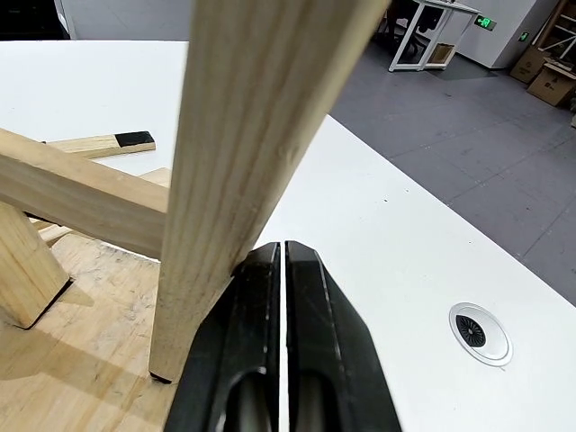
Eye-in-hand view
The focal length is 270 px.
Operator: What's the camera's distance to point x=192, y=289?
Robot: Close to 3.6 inches.
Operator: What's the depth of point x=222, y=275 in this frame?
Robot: Estimated at 3.3 inches.
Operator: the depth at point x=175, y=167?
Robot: I'd estimate 2.6 inches.
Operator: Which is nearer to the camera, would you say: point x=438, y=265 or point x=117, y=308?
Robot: Point x=117, y=308 is closer to the camera.
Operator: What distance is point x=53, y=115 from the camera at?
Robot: Depth: 12.9 inches.
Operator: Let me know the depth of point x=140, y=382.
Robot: Estimated at 6.4 inches.
